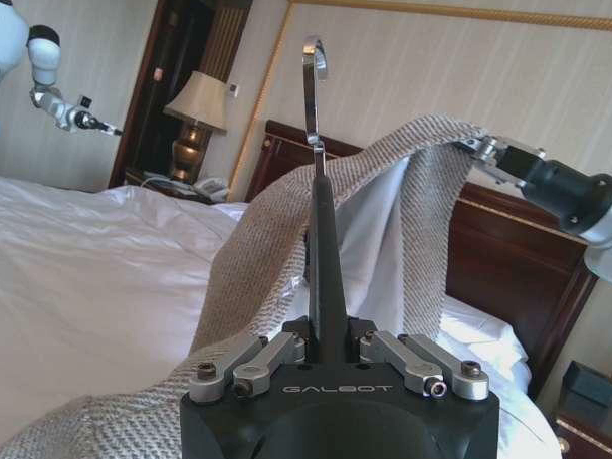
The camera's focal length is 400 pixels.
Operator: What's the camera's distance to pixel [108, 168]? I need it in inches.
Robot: ~145.3in
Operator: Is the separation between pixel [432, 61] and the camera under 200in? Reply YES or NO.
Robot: YES
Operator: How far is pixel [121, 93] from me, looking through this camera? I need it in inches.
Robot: ~139.1in
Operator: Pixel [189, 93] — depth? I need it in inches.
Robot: ~102.0in
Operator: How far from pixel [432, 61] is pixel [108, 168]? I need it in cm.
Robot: ~300.4cm
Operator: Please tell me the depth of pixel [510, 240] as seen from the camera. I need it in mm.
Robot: ~1751mm
